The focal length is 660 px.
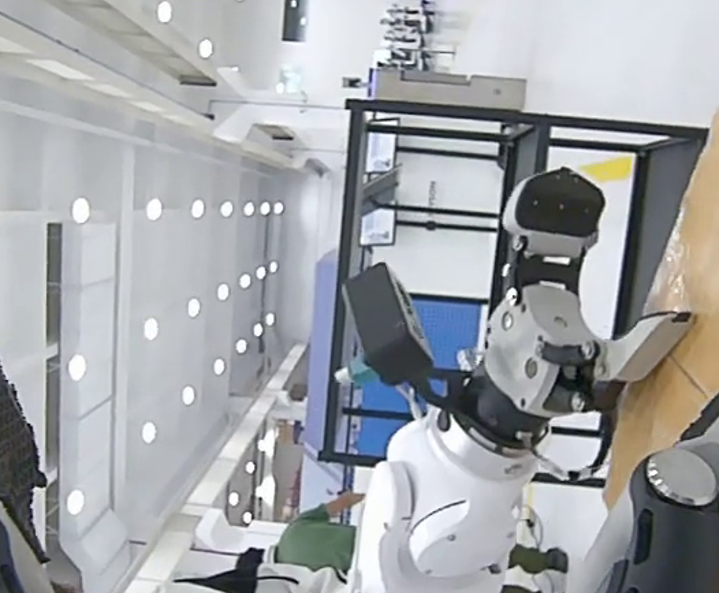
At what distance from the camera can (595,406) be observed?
347mm

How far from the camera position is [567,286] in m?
0.395

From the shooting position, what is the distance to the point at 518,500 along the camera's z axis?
1.419ft

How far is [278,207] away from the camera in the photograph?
6548 mm

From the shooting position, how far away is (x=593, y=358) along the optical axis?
34.1 cm

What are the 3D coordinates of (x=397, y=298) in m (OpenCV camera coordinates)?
(0.016, 0.002, 0.357)

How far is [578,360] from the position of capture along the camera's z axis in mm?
344

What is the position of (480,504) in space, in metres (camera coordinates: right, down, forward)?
(0.073, 0.135, 0.423)

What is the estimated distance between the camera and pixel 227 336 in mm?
6770

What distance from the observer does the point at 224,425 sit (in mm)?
6813

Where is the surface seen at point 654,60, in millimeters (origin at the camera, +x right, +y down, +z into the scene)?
(1117, -910, 2468)

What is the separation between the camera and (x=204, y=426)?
671.4 cm
